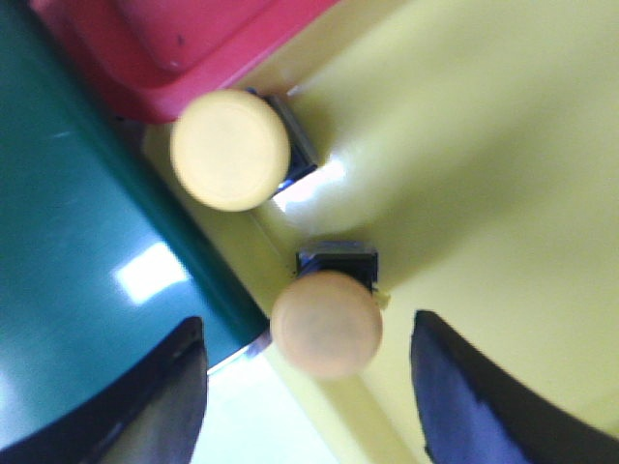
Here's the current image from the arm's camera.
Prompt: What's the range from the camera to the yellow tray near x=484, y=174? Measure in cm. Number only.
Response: 21.9

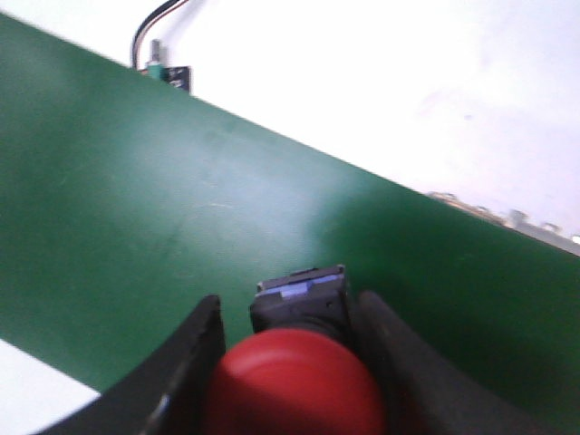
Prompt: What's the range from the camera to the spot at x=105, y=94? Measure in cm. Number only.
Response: 21.8

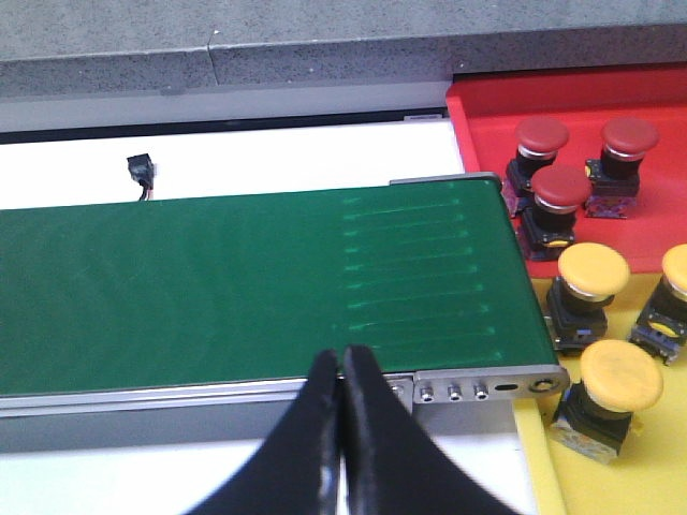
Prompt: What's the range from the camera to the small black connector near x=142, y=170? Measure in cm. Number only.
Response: 49.8

